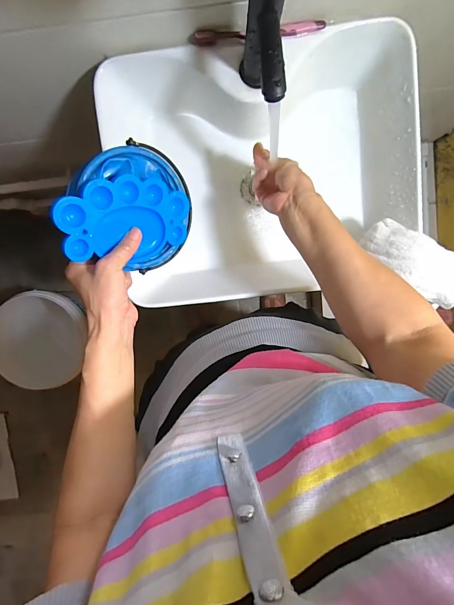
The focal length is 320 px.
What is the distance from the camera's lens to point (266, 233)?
0.598 meters

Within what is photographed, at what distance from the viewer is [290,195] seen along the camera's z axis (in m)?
0.423

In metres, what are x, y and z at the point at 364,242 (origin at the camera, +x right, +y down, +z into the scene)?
(0.212, -0.093, 0.503)

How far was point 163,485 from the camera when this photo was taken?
9.17 inches

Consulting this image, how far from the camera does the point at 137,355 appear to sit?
1298 millimetres

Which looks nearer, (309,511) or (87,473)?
(309,511)

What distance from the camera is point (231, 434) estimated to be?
257 mm

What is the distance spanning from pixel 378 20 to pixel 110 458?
65.2cm

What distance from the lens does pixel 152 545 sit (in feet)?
0.672

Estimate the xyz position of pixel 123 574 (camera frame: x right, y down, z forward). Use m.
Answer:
(-0.064, 0.169, 0.201)

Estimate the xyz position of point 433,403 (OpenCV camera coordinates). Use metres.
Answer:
(0.143, 0.070, 0.225)

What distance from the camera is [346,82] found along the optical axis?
517 millimetres

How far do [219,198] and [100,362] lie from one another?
38.3 centimetres

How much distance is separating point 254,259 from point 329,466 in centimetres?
44.7

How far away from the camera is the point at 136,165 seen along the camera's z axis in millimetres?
376

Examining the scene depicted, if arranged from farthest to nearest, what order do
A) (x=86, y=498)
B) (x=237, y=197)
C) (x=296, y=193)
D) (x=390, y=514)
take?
1. (x=237, y=197)
2. (x=296, y=193)
3. (x=86, y=498)
4. (x=390, y=514)

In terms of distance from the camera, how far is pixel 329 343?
427 mm

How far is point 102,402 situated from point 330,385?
0.781 ft

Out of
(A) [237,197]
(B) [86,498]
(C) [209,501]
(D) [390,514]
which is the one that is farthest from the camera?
(A) [237,197]

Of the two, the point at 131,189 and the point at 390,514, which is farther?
the point at 131,189

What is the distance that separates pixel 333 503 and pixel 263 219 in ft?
1.596

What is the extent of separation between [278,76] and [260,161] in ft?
0.386

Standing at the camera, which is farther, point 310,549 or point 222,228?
point 222,228
